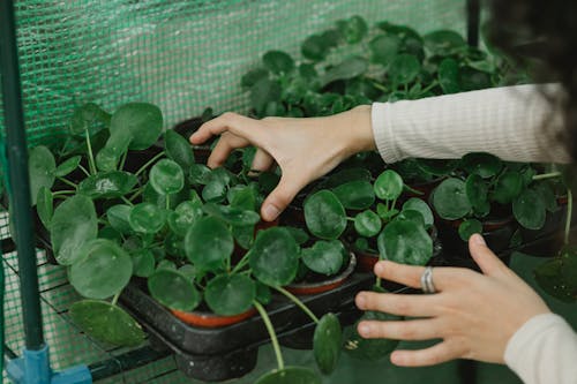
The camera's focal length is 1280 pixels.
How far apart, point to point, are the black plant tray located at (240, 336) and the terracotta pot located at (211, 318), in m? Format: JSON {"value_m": 0.036}
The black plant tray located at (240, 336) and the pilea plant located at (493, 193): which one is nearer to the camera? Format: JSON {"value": "black plant tray"}
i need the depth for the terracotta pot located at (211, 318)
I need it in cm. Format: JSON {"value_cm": 123.9}
